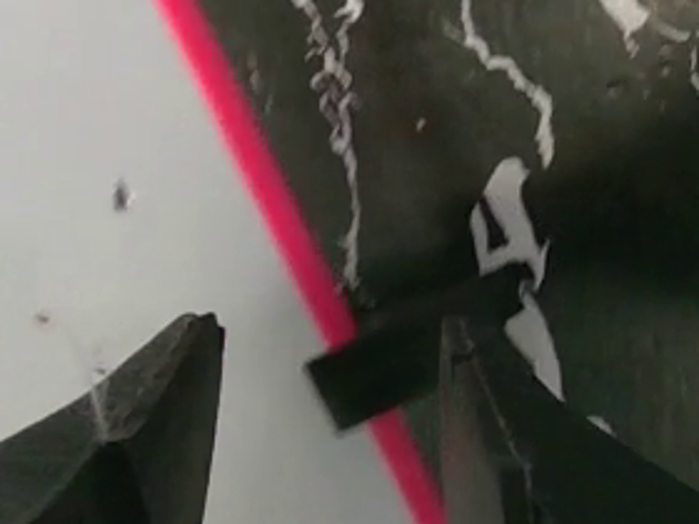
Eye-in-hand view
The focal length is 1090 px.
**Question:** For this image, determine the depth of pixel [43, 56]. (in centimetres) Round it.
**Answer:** 18 cm

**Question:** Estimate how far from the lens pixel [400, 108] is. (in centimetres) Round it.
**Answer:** 20 cm

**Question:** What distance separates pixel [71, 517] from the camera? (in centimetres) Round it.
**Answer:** 8 cm

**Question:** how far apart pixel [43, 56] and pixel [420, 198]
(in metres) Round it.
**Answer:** 0.07 m

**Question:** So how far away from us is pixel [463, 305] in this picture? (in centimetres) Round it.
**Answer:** 19 cm

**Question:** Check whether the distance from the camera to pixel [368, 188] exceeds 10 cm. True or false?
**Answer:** True

